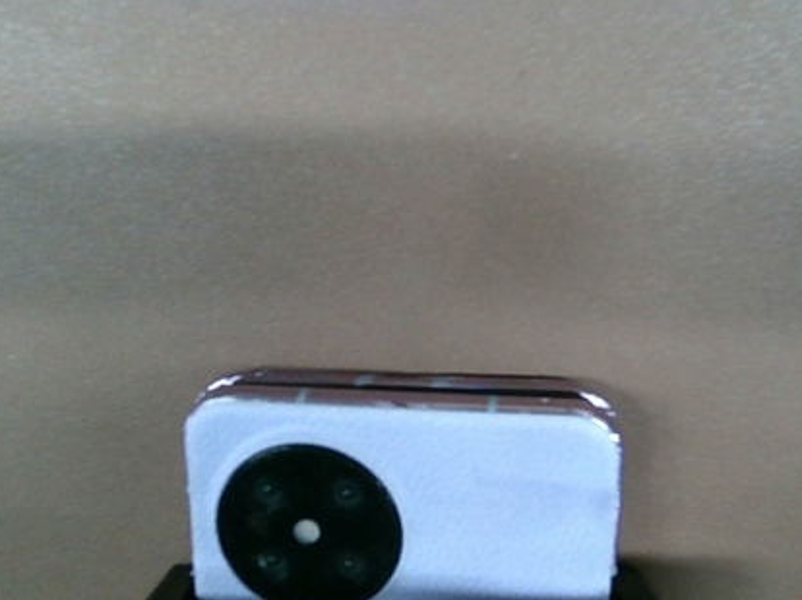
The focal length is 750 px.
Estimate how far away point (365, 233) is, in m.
0.13
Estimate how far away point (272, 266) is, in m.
0.13
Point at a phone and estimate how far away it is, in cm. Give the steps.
Position in the image: (403, 533)
Opposite edges: (194, 569), (613, 569)
Apparent size = 613 − 194 = 419 px
Physical size ≈ 7.2 cm
Distance from the camera = focal length × physical size ÷ apparent size = 750 × 7.2 ÷ 419 = 12.9 cm
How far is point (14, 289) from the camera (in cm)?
13.7
